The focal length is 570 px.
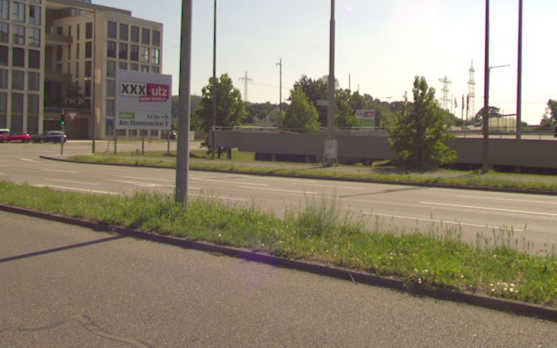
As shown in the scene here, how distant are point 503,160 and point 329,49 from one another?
33.1 feet

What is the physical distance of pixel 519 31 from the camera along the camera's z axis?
27.6 metres

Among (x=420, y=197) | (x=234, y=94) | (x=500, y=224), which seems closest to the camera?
(x=500, y=224)

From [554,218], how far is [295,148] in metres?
25.3

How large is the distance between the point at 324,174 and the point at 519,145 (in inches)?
428

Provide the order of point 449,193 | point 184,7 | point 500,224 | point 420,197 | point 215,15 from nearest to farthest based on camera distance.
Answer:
point 184,7, point 500,224, point 420,197, point 449,193, point 215,15

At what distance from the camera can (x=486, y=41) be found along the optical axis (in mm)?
22952

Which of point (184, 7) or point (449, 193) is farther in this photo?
point (449, 193)

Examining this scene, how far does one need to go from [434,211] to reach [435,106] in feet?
47.1

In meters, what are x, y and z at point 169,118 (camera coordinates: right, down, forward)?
(-8.51, -4.23, 43.91)

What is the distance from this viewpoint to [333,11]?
88.3 feet

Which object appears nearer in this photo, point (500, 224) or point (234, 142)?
point (500, 224)

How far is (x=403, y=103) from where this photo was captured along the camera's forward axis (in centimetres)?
2612

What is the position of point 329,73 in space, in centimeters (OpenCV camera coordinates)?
(247, -471, 2702)

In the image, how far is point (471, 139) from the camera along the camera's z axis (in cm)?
2896

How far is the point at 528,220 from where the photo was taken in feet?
33.8

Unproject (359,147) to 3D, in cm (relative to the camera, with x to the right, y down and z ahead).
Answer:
(468, -149, 3286)

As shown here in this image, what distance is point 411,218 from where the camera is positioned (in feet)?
34.5

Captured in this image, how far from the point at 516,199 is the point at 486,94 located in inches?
346

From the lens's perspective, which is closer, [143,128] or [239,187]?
[239,187]

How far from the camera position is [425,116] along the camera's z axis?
25817mm

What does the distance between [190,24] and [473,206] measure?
7785 mm

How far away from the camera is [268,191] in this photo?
16.2m
